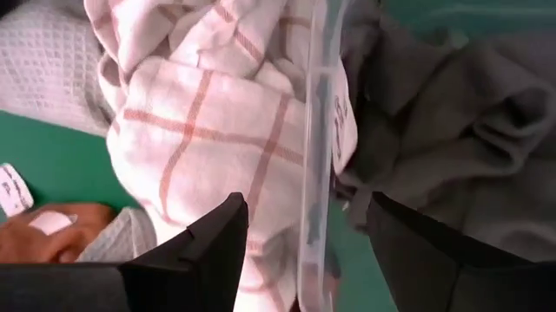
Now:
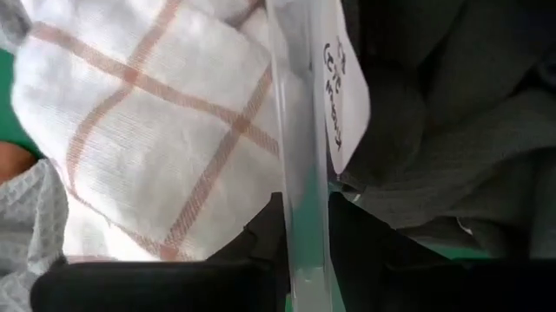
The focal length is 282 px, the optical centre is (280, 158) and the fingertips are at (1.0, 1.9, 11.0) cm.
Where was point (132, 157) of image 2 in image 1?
[202, 184]
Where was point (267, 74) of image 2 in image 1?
[281, 106]
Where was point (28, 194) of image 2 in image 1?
[119, 237]
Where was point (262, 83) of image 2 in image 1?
[279, 114]
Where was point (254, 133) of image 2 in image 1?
[280, 150]
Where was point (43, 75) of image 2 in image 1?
[134, 143]
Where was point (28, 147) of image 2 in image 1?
[109, 203]
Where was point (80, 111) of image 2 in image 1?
[161, 161]
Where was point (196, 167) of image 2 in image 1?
[246, 182]
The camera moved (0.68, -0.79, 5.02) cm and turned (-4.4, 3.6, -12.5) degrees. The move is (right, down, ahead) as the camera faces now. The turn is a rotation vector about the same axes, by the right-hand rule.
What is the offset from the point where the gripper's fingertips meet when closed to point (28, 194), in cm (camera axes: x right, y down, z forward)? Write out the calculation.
In image 1: (119, 237)
Lens distortion: small
Corrected for the turn = (119, 237) rotated by (4.4, -3.6, 12.5) degrees = (86, 178)
Disparity in x = 86 − 28 = 58 px
Pixels from centre = 86 − 280 = -194 px
Depth = (focal length × move right − pixels from centre × move ahead) ÷ disparity = (282 × 0.68 − (-194) × 5.02) ÷ 58 = (191.76 − (-973.88)) ÷ 58 = 1165.64 ÷ 58 = 20.1 cm
Right of the camera ≈ -18.2 cm
Down from the camera ≈ 2.6 cm
From the fingertips = (right, down, depth) − fingertips = (-18.2, 2.6, 20.1) − (1.0, 1.9, 11.0) = (-19.2, 0.7, 9.1) cm
Is that point where the fingertips would close? no
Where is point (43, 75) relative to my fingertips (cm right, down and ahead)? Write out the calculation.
In image 1: (134, 143)
Lens distortion: small
Corrected for the turn = (134, 143) rotated by (4.4, -3.6, 12.5) degrees = (119, 86)
Disparity in x = 119 − 43 = 76 px
Pixels from centre = 119 − 280 = -161 px
Depth = (focal length × move right − pixels from centre × move ahead) ÷ disparity = (282 × 0.68 − (-161) × 5.02) ÷ 76 = (191.76 − (-808.22)) ÷ 76 = 999.98 ÷ 76 = 13.2 cm
Right of the camera = (x − centre x) × depth ÷ focal length = (43 − 280) × 13.2 ÷ 282 = -11.1 cm
Down from the camera = (y − centre y) × depth ÷ focal length = (75 − 158) × 13.2 ÷ 282 = -3.9 cm
From the fingertips = (right, down, depth) − fingertips = (-11.1, -3.9, 13.2) − (1.0, 1.9, 11.0) = (-12.1, -5.8, 2.2) cm
Is that point where the fingertips would close? no
